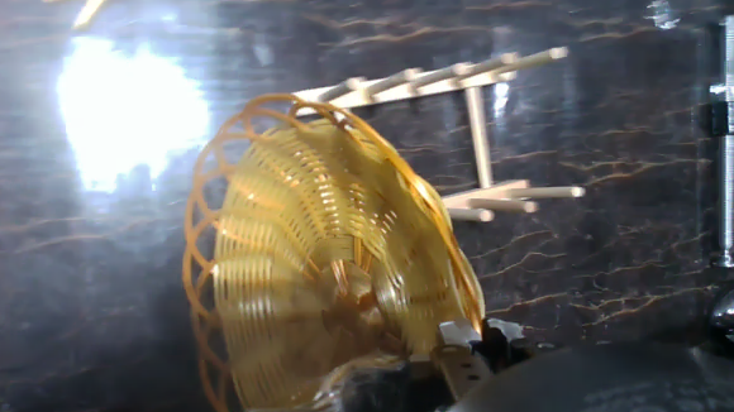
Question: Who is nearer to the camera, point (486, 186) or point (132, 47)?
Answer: Point (132, 47)

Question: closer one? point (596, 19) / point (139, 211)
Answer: Point (139, 211)

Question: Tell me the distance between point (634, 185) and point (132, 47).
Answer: 50.7 centimetres

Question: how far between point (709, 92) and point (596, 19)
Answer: 17.1 centimetres

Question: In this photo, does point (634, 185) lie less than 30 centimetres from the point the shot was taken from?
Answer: No

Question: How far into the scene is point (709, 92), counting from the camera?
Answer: 64.1 centimetres

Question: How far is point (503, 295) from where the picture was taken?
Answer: 56.5 centimetres

